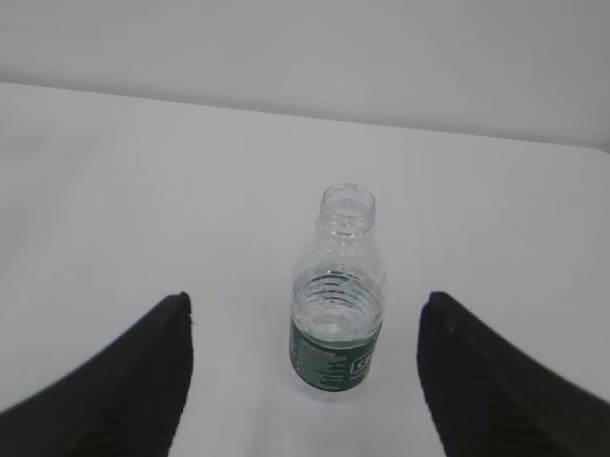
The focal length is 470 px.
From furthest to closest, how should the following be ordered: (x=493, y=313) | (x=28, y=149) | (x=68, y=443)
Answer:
1. (x=28, y=149)
2. (x=493, y=313)
3. (x=68, y=443)

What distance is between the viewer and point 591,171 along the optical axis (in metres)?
0.58

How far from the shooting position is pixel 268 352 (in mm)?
383

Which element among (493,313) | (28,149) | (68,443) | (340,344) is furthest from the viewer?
(28,149)

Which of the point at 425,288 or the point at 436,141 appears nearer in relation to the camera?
the point at 425,288

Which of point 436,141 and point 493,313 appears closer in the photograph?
point 493,313

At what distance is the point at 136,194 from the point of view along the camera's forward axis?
20.27 inches

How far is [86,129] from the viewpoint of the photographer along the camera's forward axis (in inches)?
23.50

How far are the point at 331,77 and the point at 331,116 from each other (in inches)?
2.34

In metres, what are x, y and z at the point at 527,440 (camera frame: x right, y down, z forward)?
(0.033, 0.034, 0.071)

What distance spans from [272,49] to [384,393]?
16.81 inches

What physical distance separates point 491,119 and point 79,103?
1.812 feet

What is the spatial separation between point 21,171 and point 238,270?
0.960ft

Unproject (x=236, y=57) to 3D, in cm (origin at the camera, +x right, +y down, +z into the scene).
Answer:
(-9.1, -19.9, 60.5)

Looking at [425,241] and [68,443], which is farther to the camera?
[425,241]

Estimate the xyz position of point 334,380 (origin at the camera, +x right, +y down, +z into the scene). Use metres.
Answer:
(0.018, 0.117, 0.325)

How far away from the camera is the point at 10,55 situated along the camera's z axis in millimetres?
647

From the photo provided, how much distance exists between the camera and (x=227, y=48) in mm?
599

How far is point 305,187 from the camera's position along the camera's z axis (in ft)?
1.76

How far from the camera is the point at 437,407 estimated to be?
0.10 m

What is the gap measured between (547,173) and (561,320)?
0.22m

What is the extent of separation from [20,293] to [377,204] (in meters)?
0.36

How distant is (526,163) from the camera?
1.919 ft
